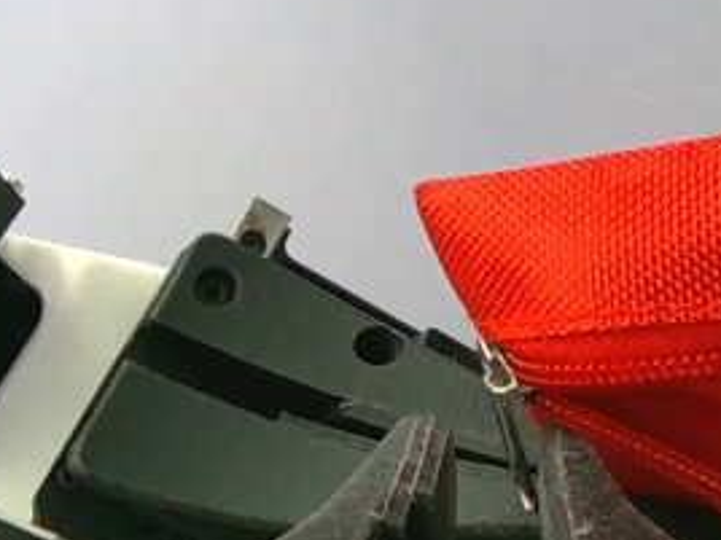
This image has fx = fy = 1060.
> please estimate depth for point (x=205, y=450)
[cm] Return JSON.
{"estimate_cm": 18.8}
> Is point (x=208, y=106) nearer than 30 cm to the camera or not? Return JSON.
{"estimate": false}
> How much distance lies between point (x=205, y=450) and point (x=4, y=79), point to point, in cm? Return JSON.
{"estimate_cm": 46.1}
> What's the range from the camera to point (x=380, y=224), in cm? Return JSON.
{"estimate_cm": 63.7}
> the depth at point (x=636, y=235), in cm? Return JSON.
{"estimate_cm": 11.9}
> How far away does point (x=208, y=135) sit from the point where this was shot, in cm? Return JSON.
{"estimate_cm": 61.2}
